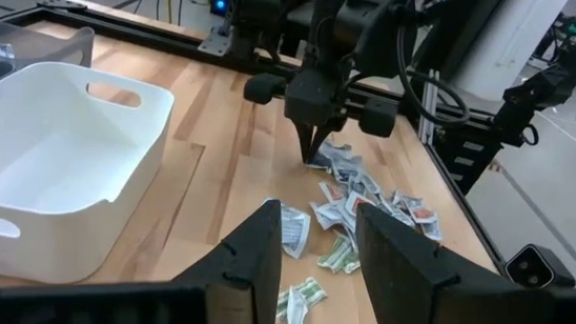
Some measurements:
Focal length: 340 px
<question>Estimate depth: the spot at pixel (347, 228). Use a full sentence.</question>
<answer>In camera coordinates, the spot at pixel (347, 228) has a depth of 35.8 cm.</answer>
<question>From where this photo was taken, how far away is the spot at pixel (112, 103)? Use a full sentence.</question>
<answer>The spot at pixel (112, 103) is at a depth of 36.4 cm.</answer>
<question>how far away is the spot at pixel (106, 53) from the camera in this shot
Use a full sentence.</question>
<answer>The distance between the lens and the spot at pixel (106, 53) is 57.8 cm.</answer>
<question>Can you tell how far the spot at pixel (542, 318) is from the camera? Use a full sentence.</question>
<answer>The image puts the spot at pixel (542, 318) at a depth of 3.8 cm.</answer>
<question>Is the spot at pixel (413, 134) further away from the camera than the spot at pixel (372, 12)? Yes or no?</question>
<answer>Yes</answer>
<question>Quick one: depth of the spot at pixel (270, 56)? Use a full sentence.</question>
<answer>The camera depth at the spot at pixel (270, 56) is 70.6 cm.</answer>
